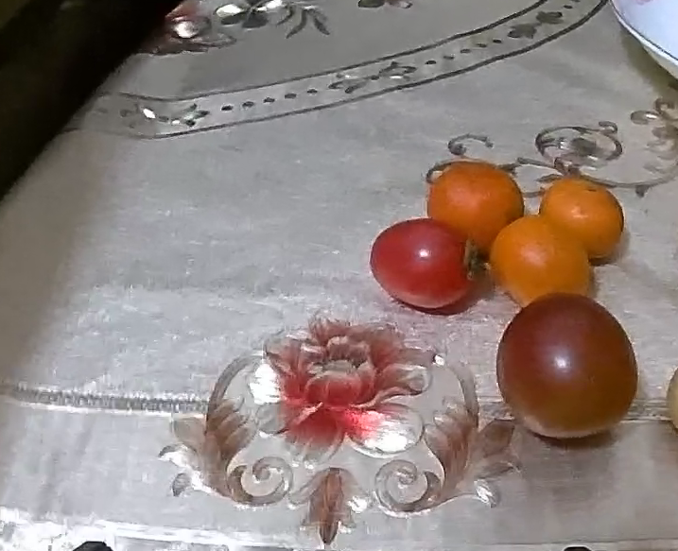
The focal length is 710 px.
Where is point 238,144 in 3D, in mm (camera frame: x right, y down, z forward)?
(-44, -60, 311)

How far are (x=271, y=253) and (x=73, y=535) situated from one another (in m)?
0.124

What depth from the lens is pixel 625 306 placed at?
0.228 metres

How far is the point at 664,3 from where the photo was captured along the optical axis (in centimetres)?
34.5

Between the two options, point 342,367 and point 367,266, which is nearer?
point 342,367

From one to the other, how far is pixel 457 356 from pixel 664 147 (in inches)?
5.90

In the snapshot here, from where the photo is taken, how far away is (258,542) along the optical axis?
0.185m

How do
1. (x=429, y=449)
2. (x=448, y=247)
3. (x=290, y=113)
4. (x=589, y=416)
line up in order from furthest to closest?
(x=290, y=113) > (x=448, y=247) > (x=429, y=449) > (x=589, y=416)

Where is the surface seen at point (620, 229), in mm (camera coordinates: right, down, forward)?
(97, -18, 231)

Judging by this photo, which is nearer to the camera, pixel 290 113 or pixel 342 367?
pixel 342 367

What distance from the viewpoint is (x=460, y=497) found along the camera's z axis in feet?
0.620

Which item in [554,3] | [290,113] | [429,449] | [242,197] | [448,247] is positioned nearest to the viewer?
[429,449]

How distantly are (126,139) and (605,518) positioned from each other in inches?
10.20

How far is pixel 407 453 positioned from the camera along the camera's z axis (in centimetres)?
20.0

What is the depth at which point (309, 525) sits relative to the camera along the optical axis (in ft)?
0.615

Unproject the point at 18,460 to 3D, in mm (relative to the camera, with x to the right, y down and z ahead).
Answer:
(-104, 57, 204)

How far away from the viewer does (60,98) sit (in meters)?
0.332

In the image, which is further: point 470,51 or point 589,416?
point 470,51

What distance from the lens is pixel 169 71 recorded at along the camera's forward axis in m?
0.361

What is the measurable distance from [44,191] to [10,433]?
0.117 meters

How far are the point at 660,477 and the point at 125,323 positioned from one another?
18.5cm

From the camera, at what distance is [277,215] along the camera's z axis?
275mm

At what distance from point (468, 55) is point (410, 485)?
0.777 feet
